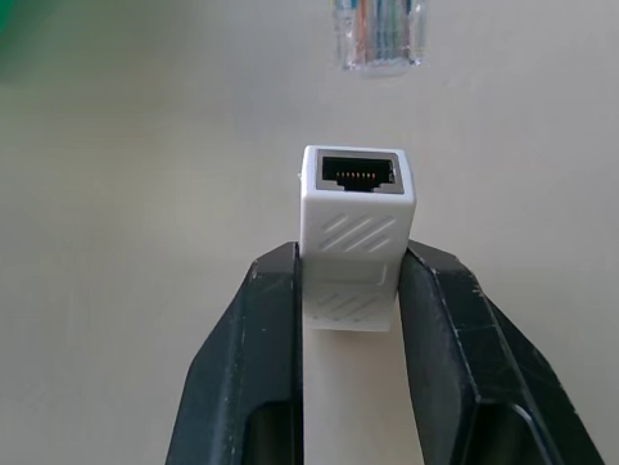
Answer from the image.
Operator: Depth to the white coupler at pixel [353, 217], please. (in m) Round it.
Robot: The z-distance from the camera to the white coupler at pixel [353, 217] is 0.09 m.
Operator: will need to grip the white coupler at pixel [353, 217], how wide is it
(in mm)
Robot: The white coupler at pixel [353, 217] is roughly 19 mm across.
